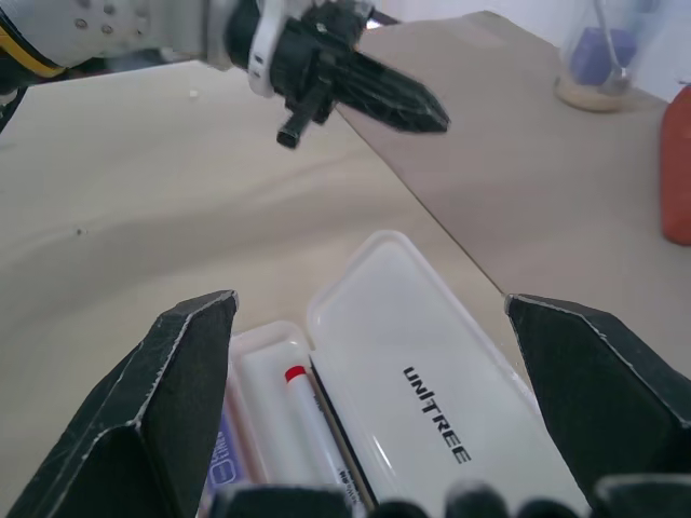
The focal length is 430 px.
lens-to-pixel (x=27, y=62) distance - 0.238 meters
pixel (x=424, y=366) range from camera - 0.220 meters
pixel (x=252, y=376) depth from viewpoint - 0.261 meters
